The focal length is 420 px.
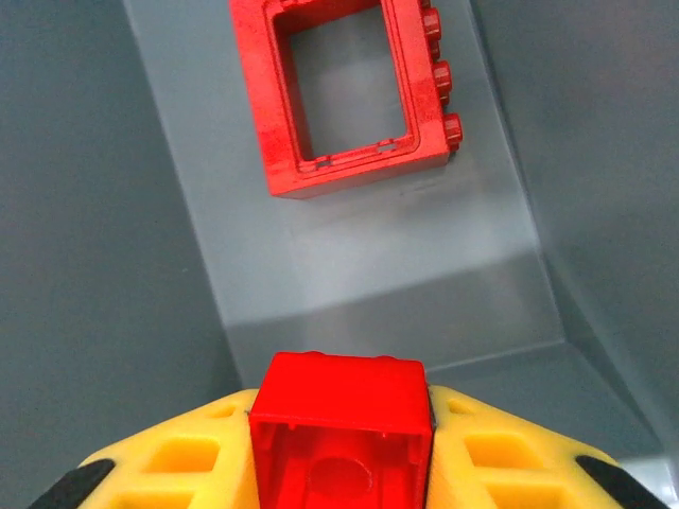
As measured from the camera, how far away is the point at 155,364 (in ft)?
0.447

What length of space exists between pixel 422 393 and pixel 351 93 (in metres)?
0.122

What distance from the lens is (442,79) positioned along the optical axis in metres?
0.122

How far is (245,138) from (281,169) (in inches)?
1.82

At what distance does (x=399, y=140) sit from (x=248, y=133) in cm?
7.1

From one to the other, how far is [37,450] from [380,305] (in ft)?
0.372

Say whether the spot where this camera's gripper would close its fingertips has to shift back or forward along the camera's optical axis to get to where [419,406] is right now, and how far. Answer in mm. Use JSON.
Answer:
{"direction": "back", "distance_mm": 24}

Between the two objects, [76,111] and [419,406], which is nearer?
[419,406]

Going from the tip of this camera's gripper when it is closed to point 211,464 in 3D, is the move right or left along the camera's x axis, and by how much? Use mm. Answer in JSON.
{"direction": "left", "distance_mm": 22}

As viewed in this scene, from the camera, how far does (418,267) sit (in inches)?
6.24

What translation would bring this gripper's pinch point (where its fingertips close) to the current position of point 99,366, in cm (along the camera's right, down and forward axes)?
(-6.8, -0.4, 2.4)

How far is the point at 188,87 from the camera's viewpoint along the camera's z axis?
17.2 cm

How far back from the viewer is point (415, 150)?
12.3 cm

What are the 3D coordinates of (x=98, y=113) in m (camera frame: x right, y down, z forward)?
(-0.080, -0.048, 0.139)

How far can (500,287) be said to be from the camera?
0.503 feet

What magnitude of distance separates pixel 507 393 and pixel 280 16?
0.470 ft

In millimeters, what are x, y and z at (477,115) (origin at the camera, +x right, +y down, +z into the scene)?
(51, -50, 147)

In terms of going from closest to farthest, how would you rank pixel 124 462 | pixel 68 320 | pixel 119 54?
pixel 124 462, pixel 68 320, pixel 119 54

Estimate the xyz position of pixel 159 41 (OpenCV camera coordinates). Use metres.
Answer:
(-0.073, -0.090, 0.173)

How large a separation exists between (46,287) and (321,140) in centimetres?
10.4

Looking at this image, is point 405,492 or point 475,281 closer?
point 405,492

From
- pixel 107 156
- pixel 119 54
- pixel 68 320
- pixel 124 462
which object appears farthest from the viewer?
pixel 119 54

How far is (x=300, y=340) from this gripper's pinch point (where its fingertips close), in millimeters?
82

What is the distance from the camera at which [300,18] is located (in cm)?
14.3

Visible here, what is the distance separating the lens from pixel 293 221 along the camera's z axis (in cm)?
16.8

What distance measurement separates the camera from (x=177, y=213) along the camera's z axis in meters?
0.168

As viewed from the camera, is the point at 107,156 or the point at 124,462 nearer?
the point at 124,462
